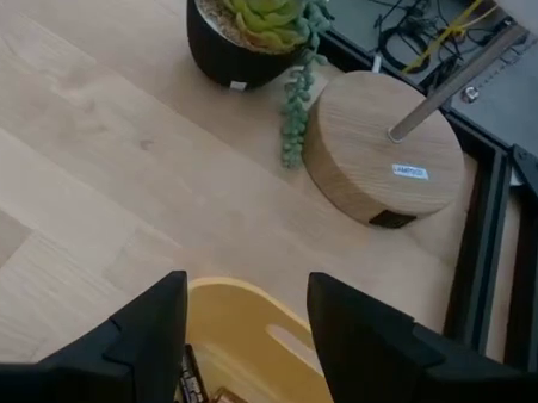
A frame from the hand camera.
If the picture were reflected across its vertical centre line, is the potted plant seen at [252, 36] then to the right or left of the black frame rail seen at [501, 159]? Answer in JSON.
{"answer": "right"}

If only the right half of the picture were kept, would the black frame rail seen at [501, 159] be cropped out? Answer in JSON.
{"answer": "no"}

